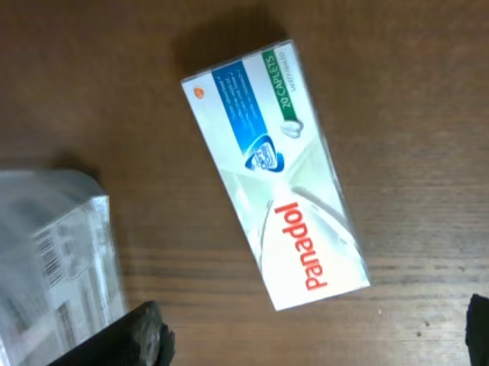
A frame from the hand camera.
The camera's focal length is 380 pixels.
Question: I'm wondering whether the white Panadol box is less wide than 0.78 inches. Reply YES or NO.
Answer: NO

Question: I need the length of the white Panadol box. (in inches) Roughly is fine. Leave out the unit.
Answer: 5

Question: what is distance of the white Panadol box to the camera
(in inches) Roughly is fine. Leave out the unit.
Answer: 6

